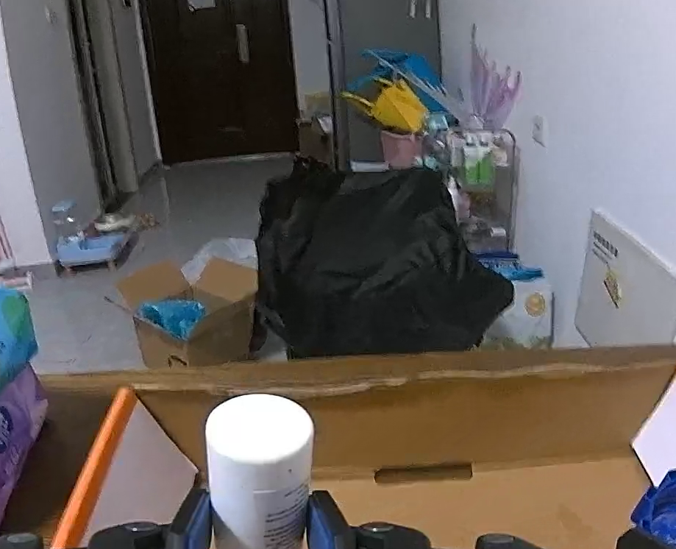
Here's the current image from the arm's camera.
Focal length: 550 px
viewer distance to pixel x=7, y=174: 2.19 m
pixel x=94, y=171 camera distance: 3.12 m
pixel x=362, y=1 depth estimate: 2.50 m
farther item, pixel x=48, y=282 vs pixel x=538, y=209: Pixel x=48, y=282
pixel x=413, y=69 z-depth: 2.25 m
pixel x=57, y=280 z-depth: 2.40 m
